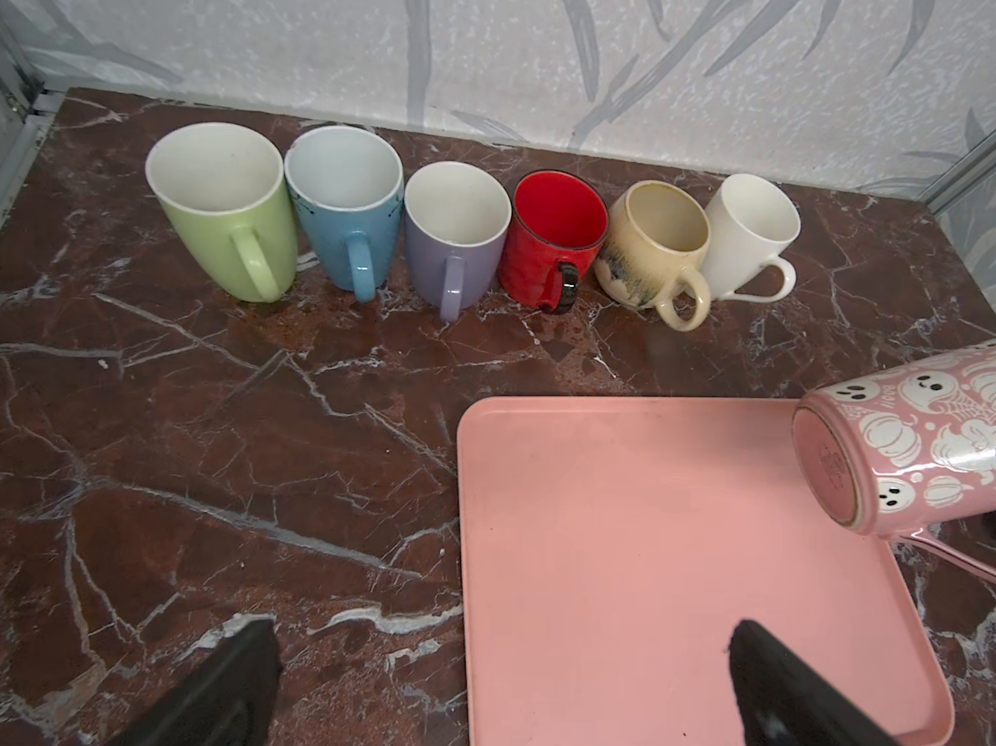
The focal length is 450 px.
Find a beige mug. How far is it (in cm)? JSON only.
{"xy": [651, 256], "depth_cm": 39.1}
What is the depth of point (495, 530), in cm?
33.9
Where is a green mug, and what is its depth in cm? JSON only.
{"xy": [213, 168], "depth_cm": 32.9}
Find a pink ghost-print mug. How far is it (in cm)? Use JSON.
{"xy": [983, 428], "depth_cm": 23.1}
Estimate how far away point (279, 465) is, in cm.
32.8
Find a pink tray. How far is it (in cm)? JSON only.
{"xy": [646, 524], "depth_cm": 36.7}
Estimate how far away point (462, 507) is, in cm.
33.1
